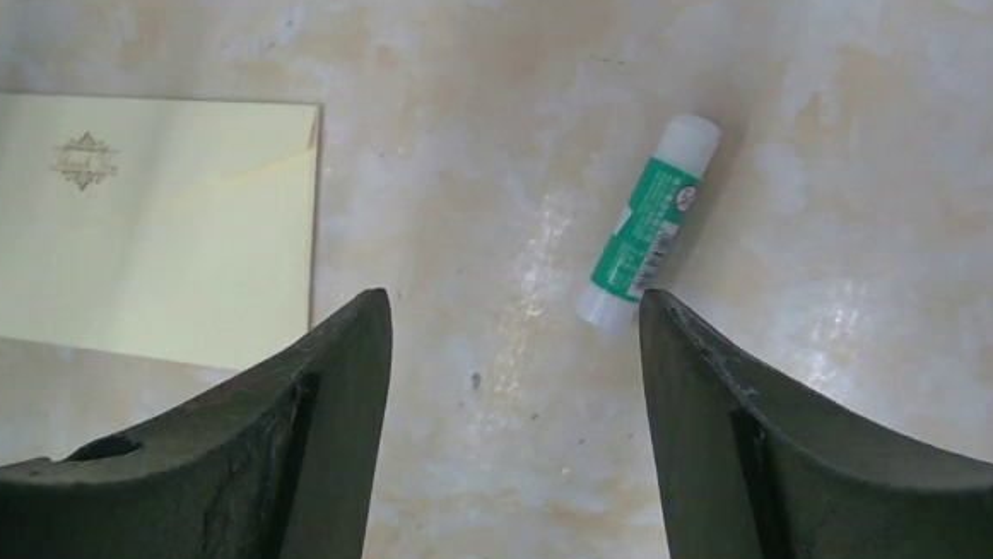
Looking through the camera, the small white cap at column 602, row 308 is about 252mm away.
At full length, the glue stick at column 663, row 194 measures close to 78mm.
Between the glue stick at column 663, row 194 and the envelope at column 105, row 216, the one closer to the camera is the glue stick.
In reality, the glue stick at column 663, row 194 is 19mm wide.
